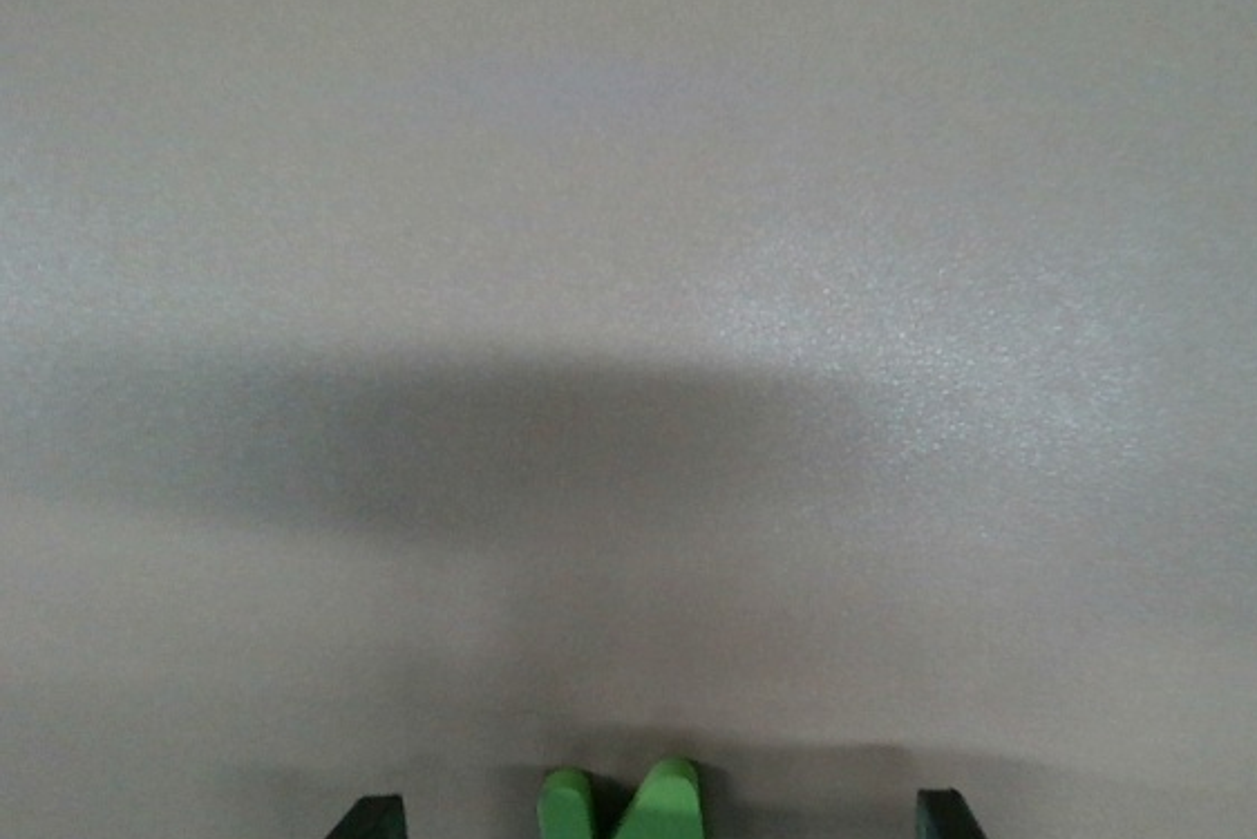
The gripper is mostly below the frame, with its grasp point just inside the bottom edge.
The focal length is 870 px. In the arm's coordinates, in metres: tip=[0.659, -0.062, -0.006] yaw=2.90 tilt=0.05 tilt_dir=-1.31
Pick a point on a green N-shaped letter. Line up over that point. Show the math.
Green N-shaped letter: pixel (663, 828)
Going straight down, the gripper lands at: (663, 806)
Offset right in the image ≈ 0.000 m
Offset up in the image ≈ -0.002 m
Image right, in the arm's axes = (cos(yaw), sin(yaw)) = (cos(2.90), sin(2.90)) = (-0.971, 0.239)
Image up, in the arm's axes = (-sin(yaw), cos(yaw)) = (-0.239, -0.971)
Move = offset right × image right + offset up × image up = 0.000 × (-0.971, 0.239) + (-0.002) × (-0.239, -0.971) = (0.000, 0.002) m
Target = tip + move = (0.659, -0.062) + (0.000, 0.002) = (0.659, -0.060) m
Distance to move = √(0.000² + 0.002²) = 0.002 m
Lined up before moving (within 0.02 m)? 0.002 < 0.02, so yes
